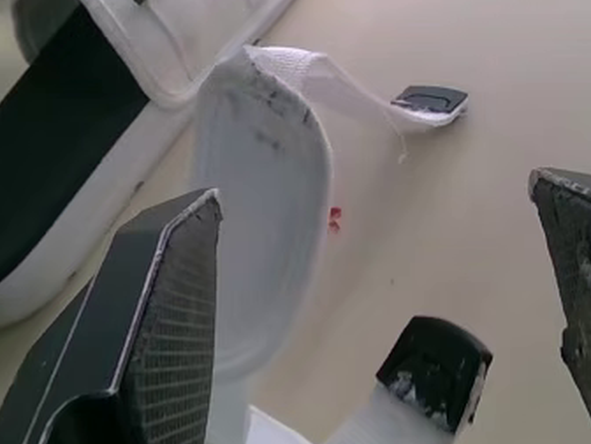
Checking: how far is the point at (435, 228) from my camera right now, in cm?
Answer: Approx. 22.0 cm
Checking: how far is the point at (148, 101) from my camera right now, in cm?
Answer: Approx. 28.1 cm
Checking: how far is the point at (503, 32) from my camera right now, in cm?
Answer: Approx. 24.8 cm
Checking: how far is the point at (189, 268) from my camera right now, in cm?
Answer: Approx. 8.7 cm
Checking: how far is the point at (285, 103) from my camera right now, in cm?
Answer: Approx. 15.9 cm
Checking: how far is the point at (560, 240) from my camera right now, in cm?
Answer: Approx. 9.5 cm
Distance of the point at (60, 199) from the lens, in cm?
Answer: Approx. 27.1 cm
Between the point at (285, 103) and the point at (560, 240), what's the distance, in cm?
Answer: Approx. 8.1 cm
